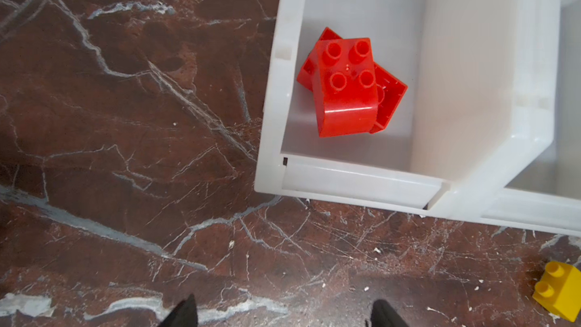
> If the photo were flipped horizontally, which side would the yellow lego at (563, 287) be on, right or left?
Left.
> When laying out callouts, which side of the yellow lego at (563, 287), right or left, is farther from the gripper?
Right.
